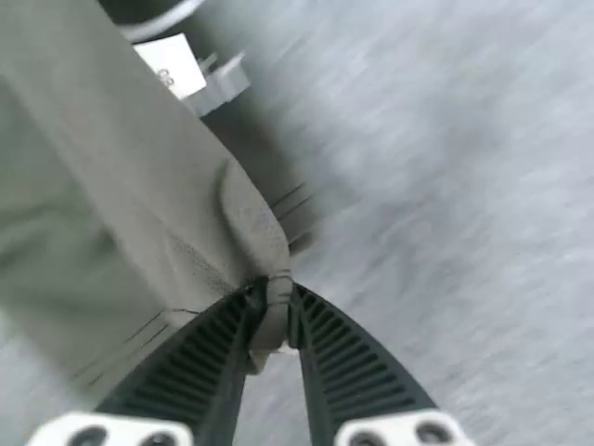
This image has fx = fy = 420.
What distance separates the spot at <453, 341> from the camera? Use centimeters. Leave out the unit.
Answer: 25.1
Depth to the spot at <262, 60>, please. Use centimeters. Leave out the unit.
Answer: 18.7
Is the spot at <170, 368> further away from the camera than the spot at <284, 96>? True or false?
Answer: False.
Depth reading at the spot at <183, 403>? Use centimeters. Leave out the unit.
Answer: 8.2
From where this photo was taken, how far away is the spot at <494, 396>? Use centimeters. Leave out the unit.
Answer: 26.9
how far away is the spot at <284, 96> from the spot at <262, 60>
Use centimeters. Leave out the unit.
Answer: 1.8
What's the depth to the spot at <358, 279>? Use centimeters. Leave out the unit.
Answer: 22.4
